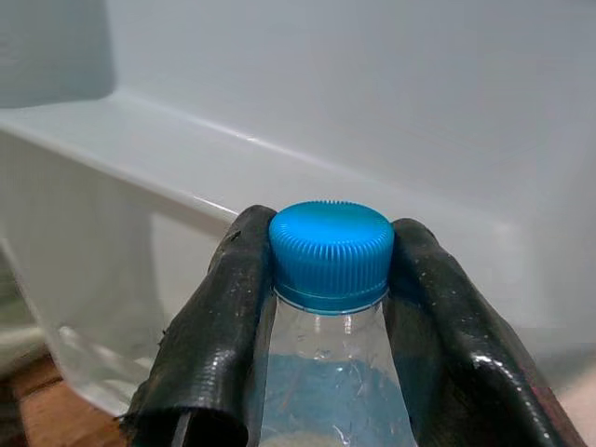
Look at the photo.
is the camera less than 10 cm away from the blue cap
yes
